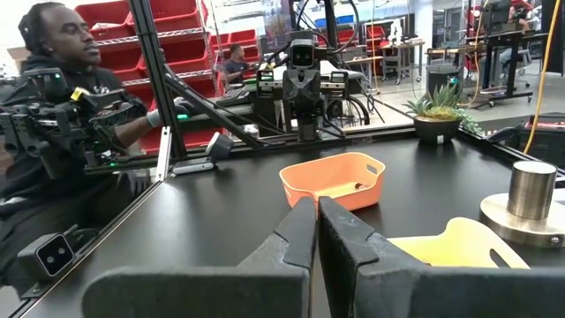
Compute the lateral displacement of the orange tray @ column 342, row 177 from the center of the fingertips.
Answer: Right: 9.5 cm.
From where this photo was taken, how far away is the orange tray @ column 342, row 177?
Answer: Approximately 52.5 cm.
